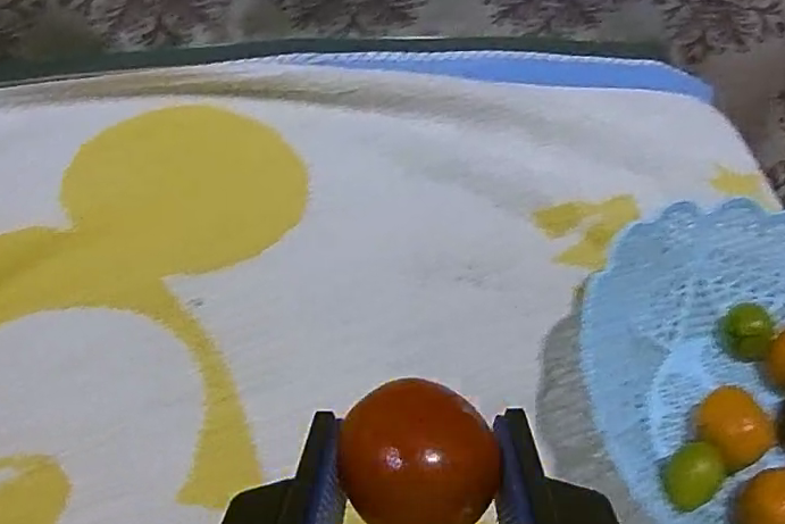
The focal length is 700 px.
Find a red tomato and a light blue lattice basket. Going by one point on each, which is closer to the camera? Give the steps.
Red tomato: at (416, 455), depth: about 10.5 cm
Light blue lattice basket: at (650, 352), depth: about 34.4 cm
Depths: 10.5 < 34.4
Closer: red tomato
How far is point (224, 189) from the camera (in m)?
0.397
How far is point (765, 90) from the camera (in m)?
0.553
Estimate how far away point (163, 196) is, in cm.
38.8
